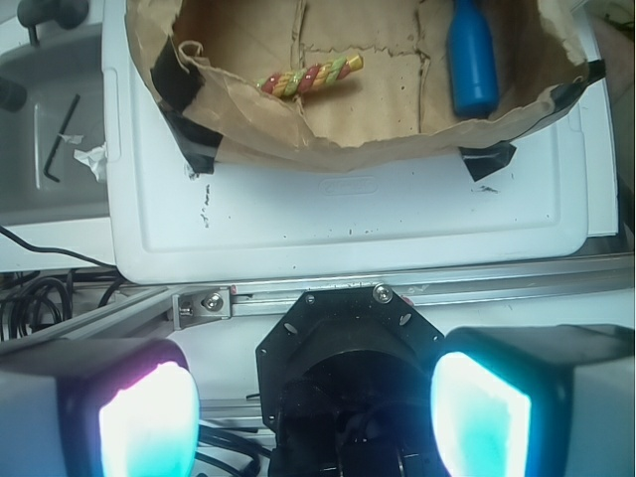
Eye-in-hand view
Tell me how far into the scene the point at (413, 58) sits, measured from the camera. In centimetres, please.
The camera is separated from the point at (413, 58) by 26.9 centimetres.
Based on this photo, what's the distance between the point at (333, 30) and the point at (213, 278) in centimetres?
From the point at (333, 30) to the point at (213, 278) it is 23.6 centimetres.
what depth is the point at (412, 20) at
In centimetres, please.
The range from the camera to the point at (412, 20) is 27.0 centimetres.
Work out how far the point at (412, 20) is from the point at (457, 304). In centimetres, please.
From the point at (412, 20) to the point at (457, 304) it is 24.7 centimetres.
